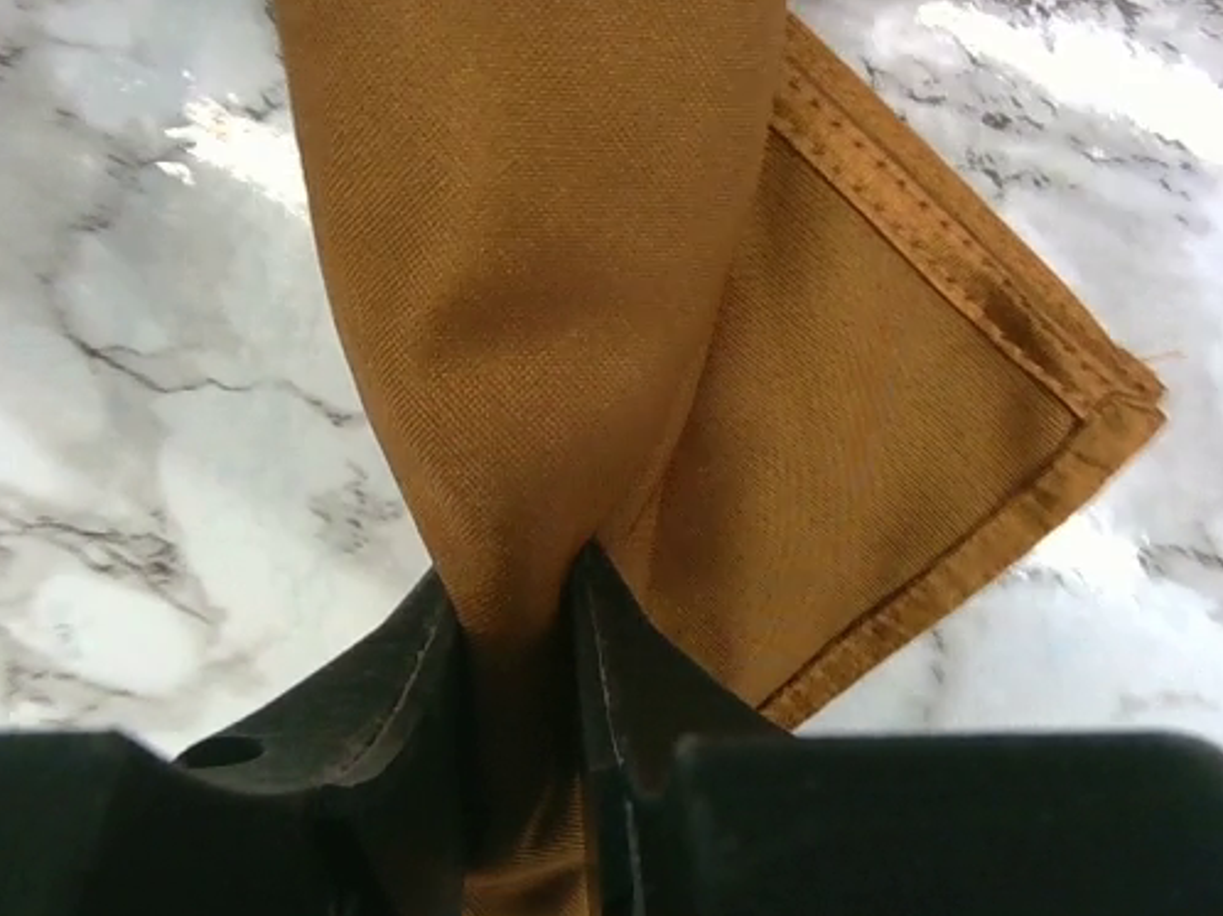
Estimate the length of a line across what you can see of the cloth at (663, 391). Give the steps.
Real size ~ 9.2 cm
Edge pixels: (381, 443), (1086, 315)
Size in the image = sqrt((1086 - 381)**2 + (443 - 315)**2) = 717 px
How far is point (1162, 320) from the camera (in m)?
0.13
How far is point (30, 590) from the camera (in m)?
0.18
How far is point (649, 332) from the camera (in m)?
0.11
